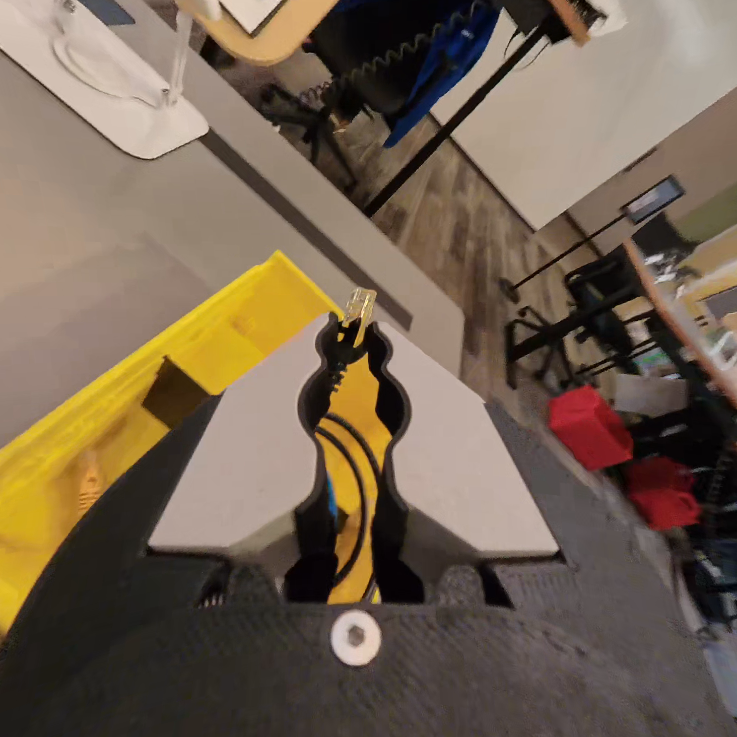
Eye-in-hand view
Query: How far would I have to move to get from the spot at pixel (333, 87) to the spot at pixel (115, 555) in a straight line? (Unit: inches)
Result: Estimated: 72 in.
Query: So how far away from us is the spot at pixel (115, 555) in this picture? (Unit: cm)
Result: Roughly 6 cm.
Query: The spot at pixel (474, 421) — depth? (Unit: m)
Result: It's about 0.09 m away.
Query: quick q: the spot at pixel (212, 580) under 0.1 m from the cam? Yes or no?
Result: yes
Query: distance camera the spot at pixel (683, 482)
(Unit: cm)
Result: Depth: 277 cm.
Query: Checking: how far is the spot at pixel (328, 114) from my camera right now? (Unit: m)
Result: About 1.91 m.
